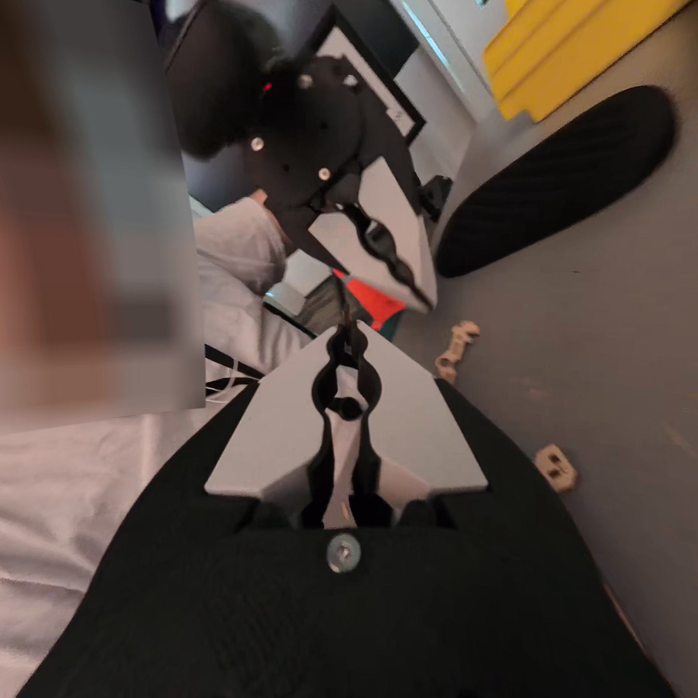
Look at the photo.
Which has the larger depth value, the table near (566, 340) or the point at (552, 206)?
point at (552, 206)

So how far away from us is the point at (239, 685) in this picture? I need it in cm. Leave out the unit.
3.8

What is the depth separation between the point at (638, 562) and the point at (38, 582), the farther of the two? I need it in cm. Leave out the unit.
12.0

Which sits in front relative to the camera, the point at (60, 595) or the point at (261, 573)?
point at (261, 573)

Tell me the distance between the camera and the point at (652, 552). I need it in cm. Leave out the unit.
9.8

I want to know how far the point at (552, 206) is from the point at (261, 573). I need it in cm. Leave out the unit.
26.8

How far is it from the point at (38, 582) over to the table near (566, 340)? I need it in cm. Leave out the unit.
40.1

Estimate the real-world distance between the point at (239, 685) and the point at (60, 595). I need it in cm. Leave out the unit.
31.7

